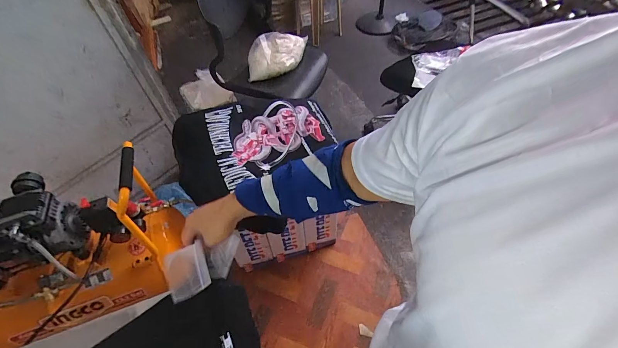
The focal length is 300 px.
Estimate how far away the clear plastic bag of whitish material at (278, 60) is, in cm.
148.1
